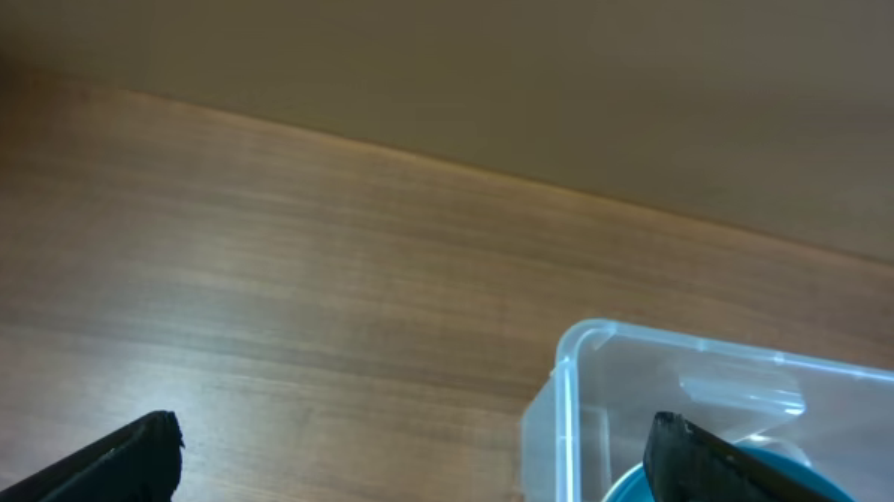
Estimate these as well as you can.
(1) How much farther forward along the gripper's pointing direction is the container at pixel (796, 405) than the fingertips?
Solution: 0.178 meters ahead.
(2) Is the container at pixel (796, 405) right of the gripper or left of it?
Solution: From what I can see, right.
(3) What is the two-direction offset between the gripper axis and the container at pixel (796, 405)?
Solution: Go 0.255 meters right and 0.155 meters down.
